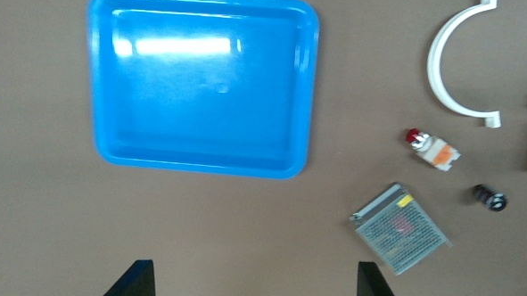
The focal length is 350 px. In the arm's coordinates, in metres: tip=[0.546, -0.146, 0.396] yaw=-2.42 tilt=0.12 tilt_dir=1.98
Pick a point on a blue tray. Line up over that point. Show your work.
Blue tray: at (204, 75)
Spot straight below the gripper: (280, 138)
Offset right in the picture ≈ -0.116 m
Offset up in the picture ≈ 0.102 m
Picture right, in the arm's axes = (cos(yaw), sin(yaw)) = (cos(-2.42), sin(-2.42)) = (-0.751, -0.661)
Picture up, in the arm's axes = (-sin(yaw), cos(yaw)) = (0.661, -0.751)
Move = offset right × picture right + offset up × picture up = -0.116 × (-0.751, -0.661) + 0.102 × (0.661, -0.751) = (0.155, 0.000) m
Target = tip + move = (0.546, -0.146) + (0.155, 0.000) = (0.701, -0.146) m
Length of the move = √(0.155² + 0.000²) = 0.155 m
Lined up before moving (within 0.02 m)? 0.155 ≥ 0.02, so no
